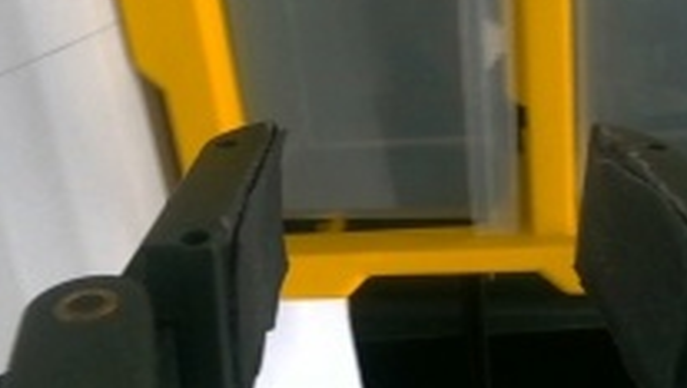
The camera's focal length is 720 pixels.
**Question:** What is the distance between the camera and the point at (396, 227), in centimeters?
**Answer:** Roughly 22.1 centimeters.

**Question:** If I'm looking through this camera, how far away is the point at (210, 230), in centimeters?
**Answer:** About 7.8 centimeters.

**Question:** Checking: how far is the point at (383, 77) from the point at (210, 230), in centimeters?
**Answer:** 13.3 centimeters or so.

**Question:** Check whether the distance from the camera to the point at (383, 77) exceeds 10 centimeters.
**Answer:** yes

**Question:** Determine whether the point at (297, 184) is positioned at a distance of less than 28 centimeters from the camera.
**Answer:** yes

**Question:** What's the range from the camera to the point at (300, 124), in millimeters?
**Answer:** The point at (300, 124) sits about 213 millimeters away.

